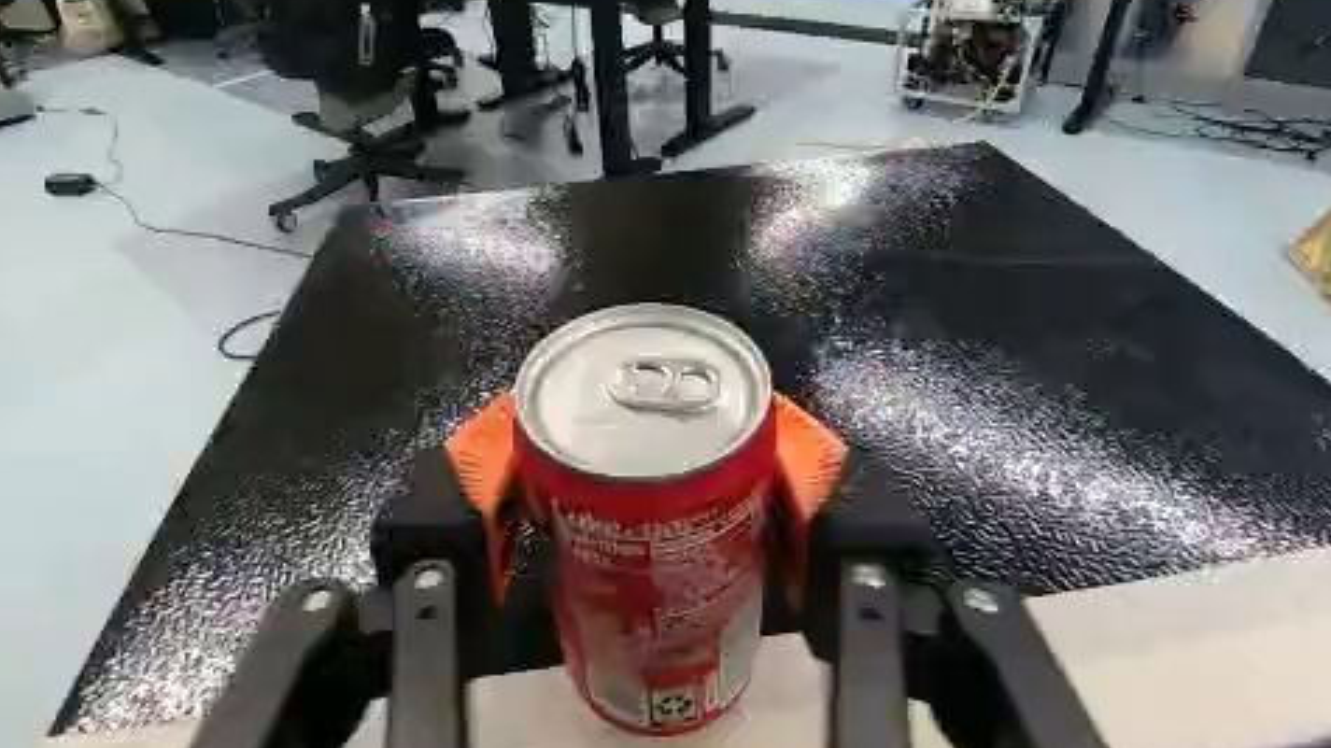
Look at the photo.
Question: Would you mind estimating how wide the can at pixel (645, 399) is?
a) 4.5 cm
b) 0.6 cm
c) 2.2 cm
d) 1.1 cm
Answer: a

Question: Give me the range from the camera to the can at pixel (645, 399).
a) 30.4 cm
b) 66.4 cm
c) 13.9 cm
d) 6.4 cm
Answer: c

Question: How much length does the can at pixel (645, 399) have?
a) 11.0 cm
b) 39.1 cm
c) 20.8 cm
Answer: a

